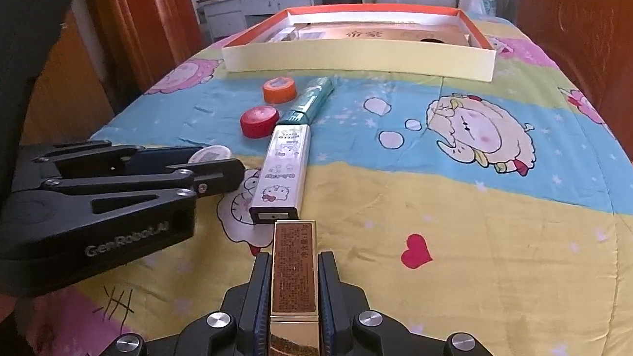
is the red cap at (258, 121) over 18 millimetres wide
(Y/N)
Y

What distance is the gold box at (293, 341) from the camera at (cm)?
Roughly 8.9 centimetres.

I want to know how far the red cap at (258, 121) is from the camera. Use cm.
21.1 centimetres.

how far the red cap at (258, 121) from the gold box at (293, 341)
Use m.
Roughly 0.158 metres in a straight line.

